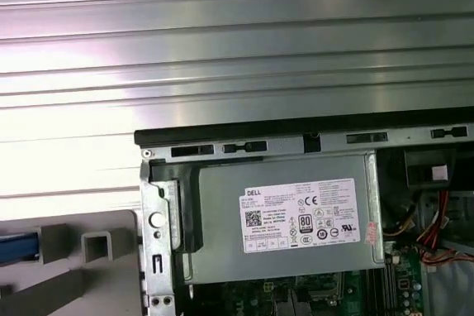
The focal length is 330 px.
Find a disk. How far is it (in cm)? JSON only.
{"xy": [16, 247], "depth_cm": 29.8}
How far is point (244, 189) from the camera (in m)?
0.216
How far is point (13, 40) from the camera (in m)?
0.376
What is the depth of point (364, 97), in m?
0.381
